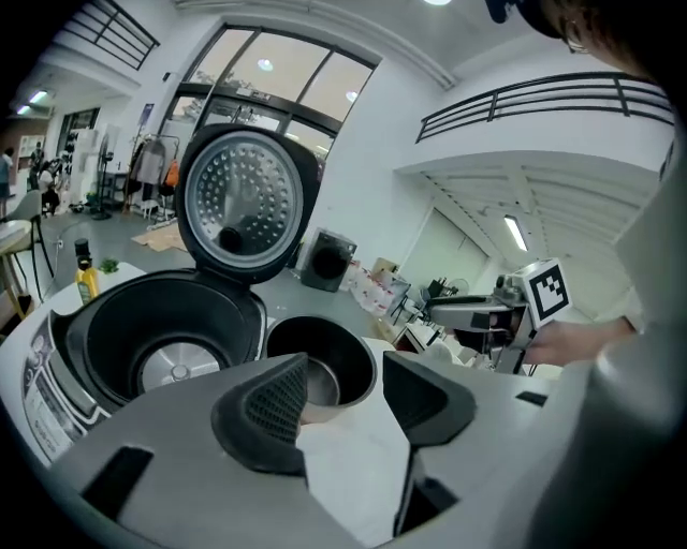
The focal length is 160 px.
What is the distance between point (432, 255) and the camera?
3.762 meters

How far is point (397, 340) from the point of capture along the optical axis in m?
1.601

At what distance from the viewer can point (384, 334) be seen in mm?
2323

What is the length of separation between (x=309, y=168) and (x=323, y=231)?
83.89 inches

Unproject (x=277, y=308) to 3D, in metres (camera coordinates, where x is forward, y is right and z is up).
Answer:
(1.687, -0.743, -0.375)

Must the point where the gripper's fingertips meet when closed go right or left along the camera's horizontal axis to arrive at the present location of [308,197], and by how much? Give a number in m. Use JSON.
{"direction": "left", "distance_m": 0.062}

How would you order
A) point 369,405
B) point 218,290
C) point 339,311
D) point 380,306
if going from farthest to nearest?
point 380,306
point 339,311
point 369,405
point 218,290

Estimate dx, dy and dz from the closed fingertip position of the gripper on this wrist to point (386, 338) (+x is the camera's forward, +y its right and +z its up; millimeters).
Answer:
(2139, 605, -888)

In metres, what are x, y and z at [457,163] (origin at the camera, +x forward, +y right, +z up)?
(1.507, 1.369, 1.352)

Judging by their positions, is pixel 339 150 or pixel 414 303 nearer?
pixel 339 150

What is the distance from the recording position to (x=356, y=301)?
108.54 inches

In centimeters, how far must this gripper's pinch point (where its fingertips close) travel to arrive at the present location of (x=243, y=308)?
23.5

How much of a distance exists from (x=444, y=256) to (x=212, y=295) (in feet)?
15.368

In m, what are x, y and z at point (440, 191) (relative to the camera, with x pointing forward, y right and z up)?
(3.034, 2.094, 1.826)

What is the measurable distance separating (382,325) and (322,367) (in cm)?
227.6

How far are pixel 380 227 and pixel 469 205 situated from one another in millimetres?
2089

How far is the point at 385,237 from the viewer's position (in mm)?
3190

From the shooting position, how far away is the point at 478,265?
444.8 cm

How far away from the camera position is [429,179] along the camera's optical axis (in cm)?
286.8

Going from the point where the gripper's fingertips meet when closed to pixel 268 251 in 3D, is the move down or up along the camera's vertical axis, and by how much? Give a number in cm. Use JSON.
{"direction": "up", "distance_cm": 9.4}

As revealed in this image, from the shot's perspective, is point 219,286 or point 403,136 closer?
point 219,286

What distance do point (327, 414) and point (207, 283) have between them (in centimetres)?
31.6

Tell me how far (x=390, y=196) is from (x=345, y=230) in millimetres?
1090

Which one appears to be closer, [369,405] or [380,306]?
[369,405]

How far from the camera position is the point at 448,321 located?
0.602ft

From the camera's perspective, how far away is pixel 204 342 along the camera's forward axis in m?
0.257

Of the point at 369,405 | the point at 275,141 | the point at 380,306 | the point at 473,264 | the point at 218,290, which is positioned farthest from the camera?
the point at 473,264
